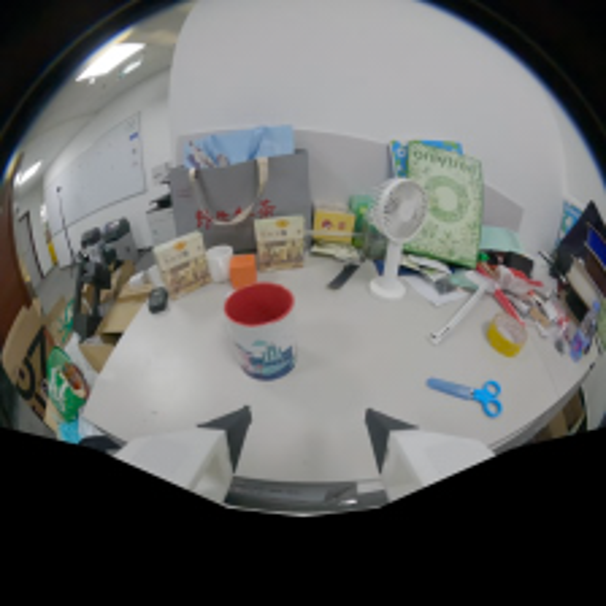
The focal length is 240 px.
### Would moving the red-rimmed cup a bit to the left, as the camera sees it, bring it sideways closer to the scissors?
no

### Seen from the camera, does reaching the red-rimmed cup from its left put the hand between the scissors and the red-rimmed cup?
no

